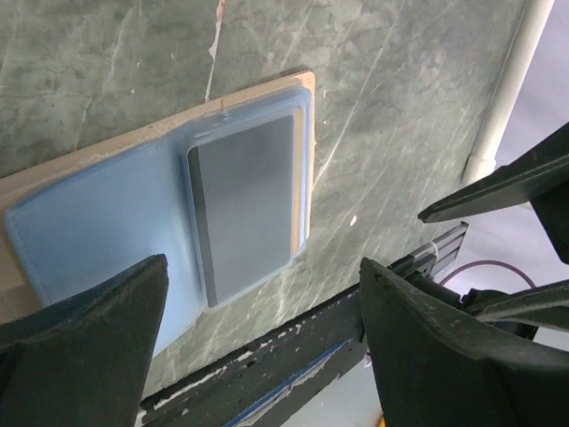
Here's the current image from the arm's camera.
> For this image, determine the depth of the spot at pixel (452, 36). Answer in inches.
13.3 in.
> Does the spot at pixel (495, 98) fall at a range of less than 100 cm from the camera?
Yes.
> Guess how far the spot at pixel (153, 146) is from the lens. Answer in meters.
0.147 m.
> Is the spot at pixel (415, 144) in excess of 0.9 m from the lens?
No.
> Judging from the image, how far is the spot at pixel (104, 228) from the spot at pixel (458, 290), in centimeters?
74.1 cm.
